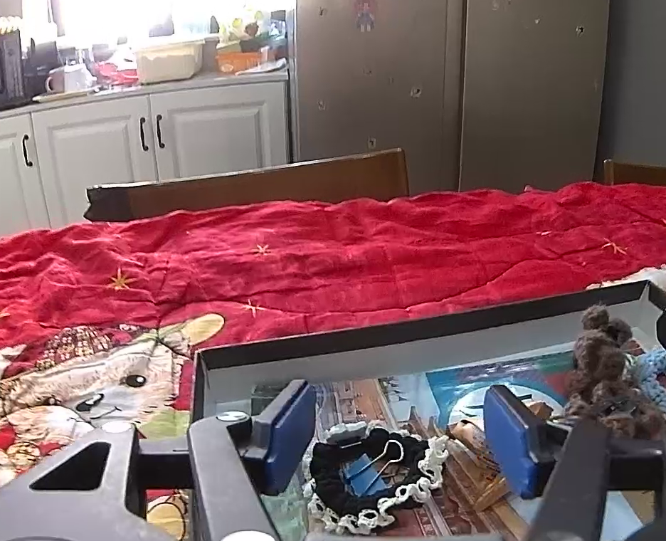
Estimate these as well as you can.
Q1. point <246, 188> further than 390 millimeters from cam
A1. Yes.

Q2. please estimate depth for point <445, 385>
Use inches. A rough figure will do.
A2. 12 inches.

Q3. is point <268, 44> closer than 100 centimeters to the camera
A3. No.

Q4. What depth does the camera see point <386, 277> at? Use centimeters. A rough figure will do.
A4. 44 centimeters.

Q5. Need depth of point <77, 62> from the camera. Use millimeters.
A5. 1706 millimeters.

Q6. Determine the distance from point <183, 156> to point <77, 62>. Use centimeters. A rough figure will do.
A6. 61 centimeters.

